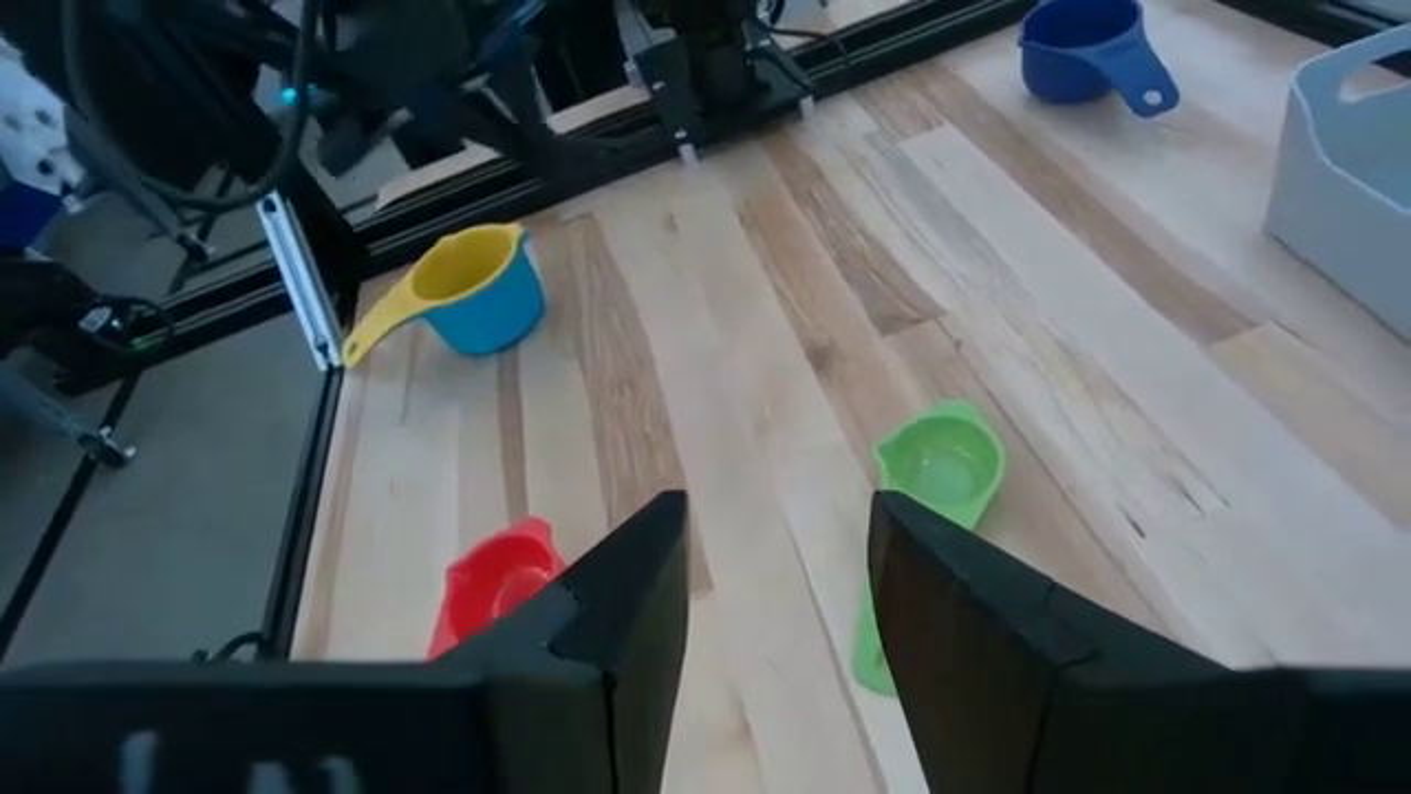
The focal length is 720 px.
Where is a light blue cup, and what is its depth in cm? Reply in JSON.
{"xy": [490, 312], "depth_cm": 47.2}
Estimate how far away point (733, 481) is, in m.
0.375
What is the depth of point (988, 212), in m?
0.456
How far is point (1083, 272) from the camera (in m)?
0.403
